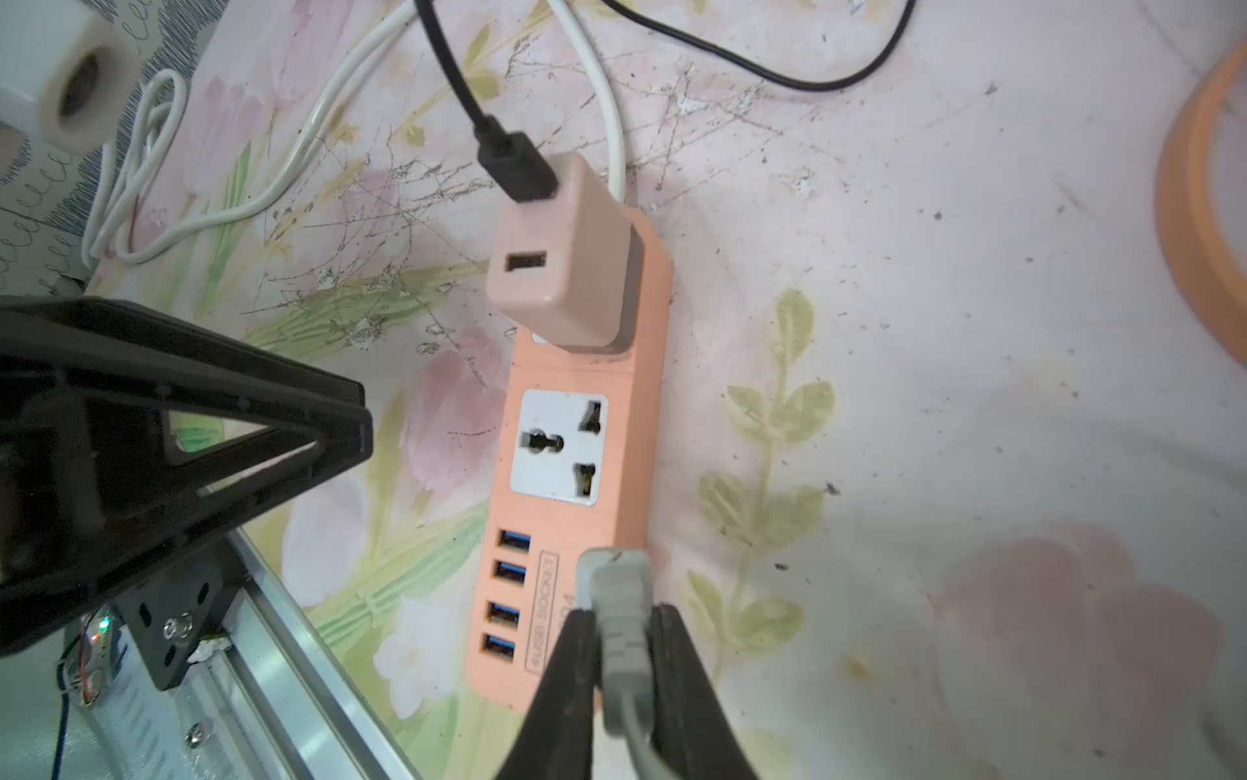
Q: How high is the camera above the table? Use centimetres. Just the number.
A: 16.3
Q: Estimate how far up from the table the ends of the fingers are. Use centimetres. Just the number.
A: 6.6
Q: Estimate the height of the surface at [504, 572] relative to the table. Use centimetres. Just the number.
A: 2.8
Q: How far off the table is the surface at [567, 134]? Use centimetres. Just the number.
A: 0.0
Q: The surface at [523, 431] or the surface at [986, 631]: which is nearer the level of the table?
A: surface at [986, 631]
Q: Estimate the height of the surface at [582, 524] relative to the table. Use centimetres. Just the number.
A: 3.0
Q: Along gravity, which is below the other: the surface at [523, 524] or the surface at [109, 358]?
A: surface at [523, 524]
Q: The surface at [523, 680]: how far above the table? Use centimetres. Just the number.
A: 3.1
